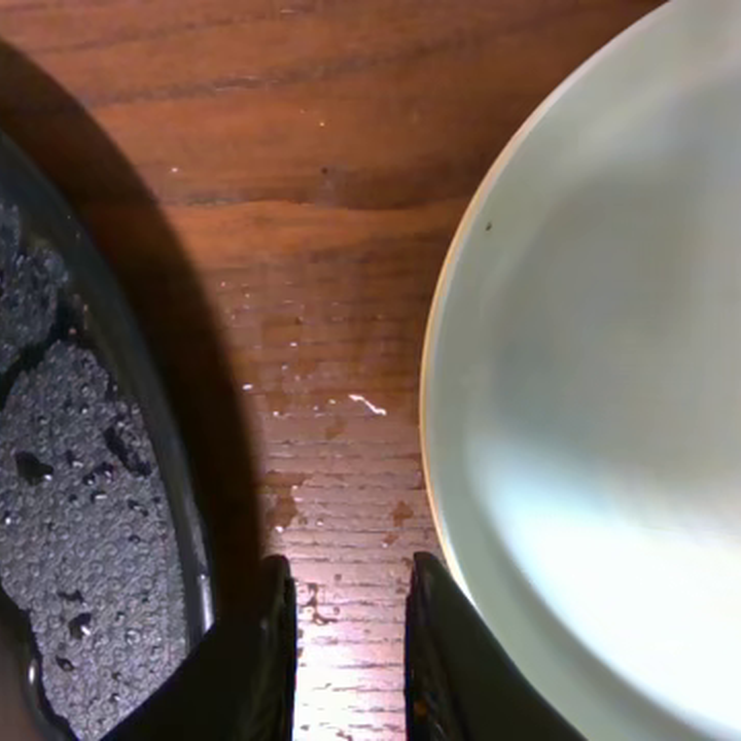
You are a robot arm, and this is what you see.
How far are you from the plate at pixel (x=715, y=412)? Measure from the fingertips.
10.2cm, roughly.

